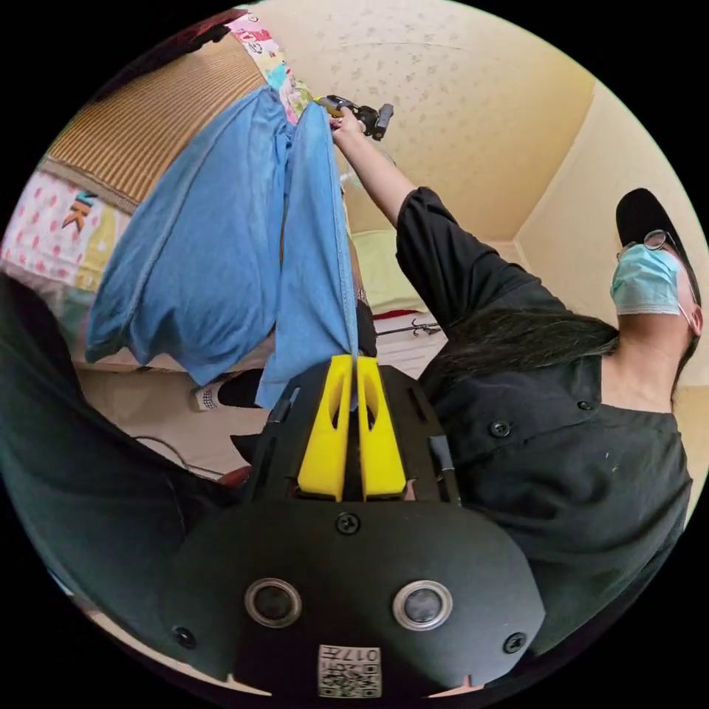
Relative to the camera, pixel [232, 385] sits at a depth of 62 cm.
